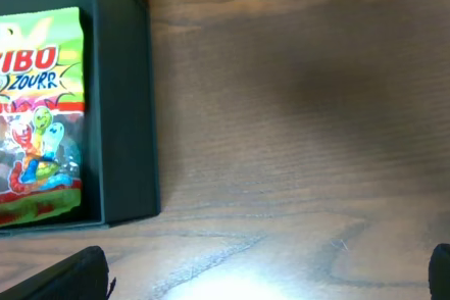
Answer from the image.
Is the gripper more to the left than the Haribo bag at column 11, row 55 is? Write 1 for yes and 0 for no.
0
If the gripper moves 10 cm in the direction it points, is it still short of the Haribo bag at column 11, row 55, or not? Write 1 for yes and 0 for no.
1
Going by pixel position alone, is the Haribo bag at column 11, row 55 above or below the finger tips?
above
